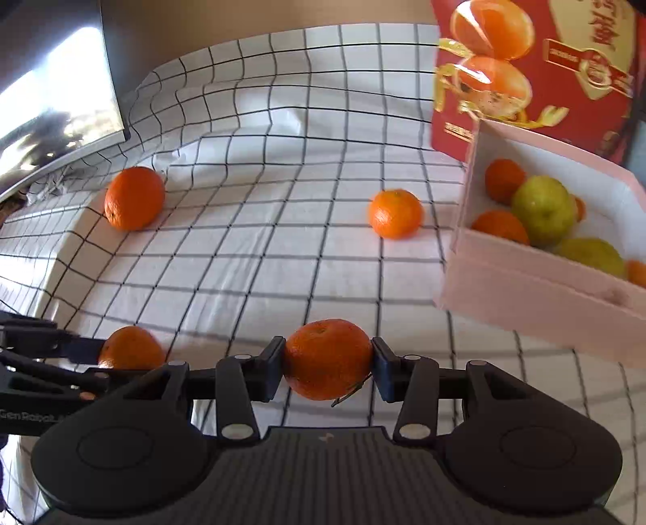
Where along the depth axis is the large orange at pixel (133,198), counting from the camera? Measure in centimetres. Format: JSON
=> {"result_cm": 26.4}
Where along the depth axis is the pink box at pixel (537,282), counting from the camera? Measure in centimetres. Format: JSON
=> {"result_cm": 13.4}
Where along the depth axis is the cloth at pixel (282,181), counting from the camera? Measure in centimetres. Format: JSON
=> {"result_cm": 32.2}
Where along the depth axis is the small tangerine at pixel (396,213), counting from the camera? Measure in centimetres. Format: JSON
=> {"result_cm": 21.8}
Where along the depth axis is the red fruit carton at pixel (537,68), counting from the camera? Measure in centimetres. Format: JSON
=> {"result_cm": 18.7}
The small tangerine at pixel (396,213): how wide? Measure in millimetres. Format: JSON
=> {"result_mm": 44}
